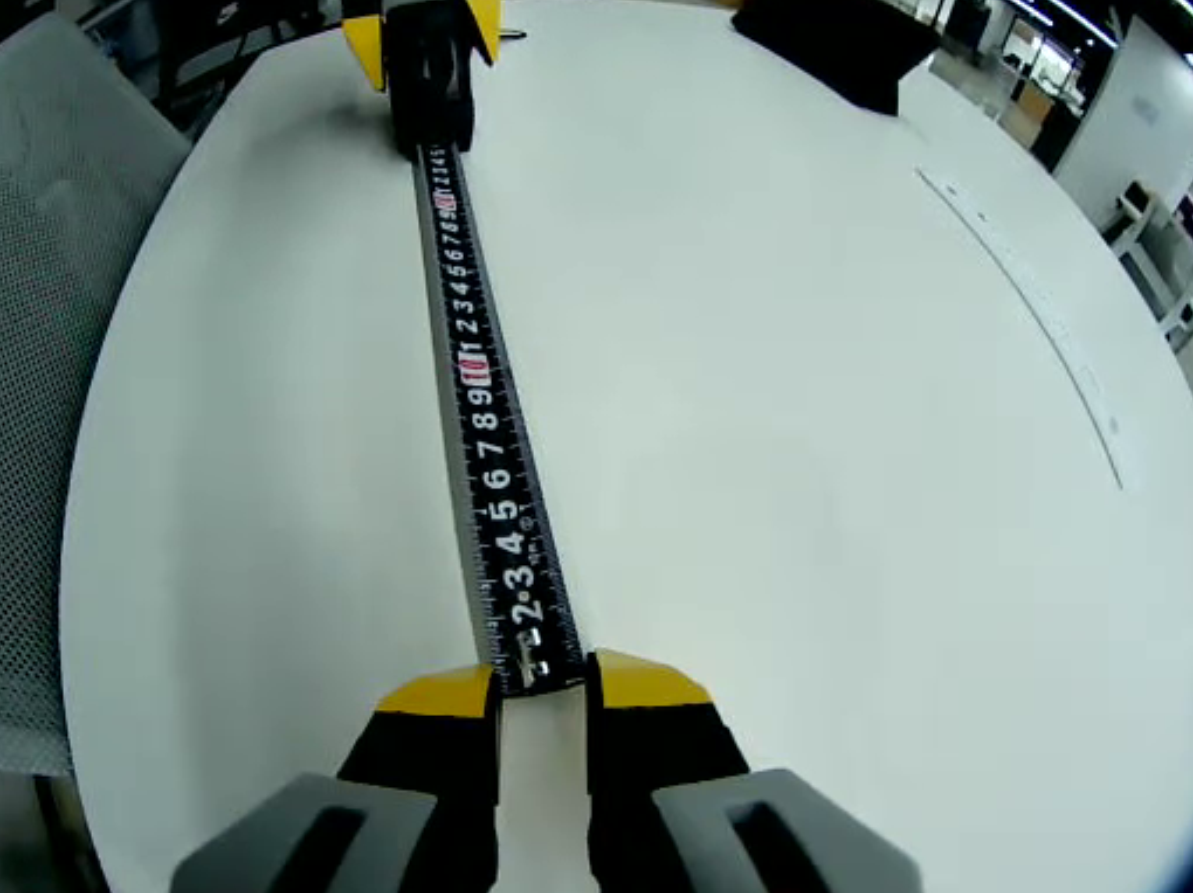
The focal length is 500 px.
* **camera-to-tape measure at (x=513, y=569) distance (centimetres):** 13.3
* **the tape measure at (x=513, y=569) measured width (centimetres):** 2.4
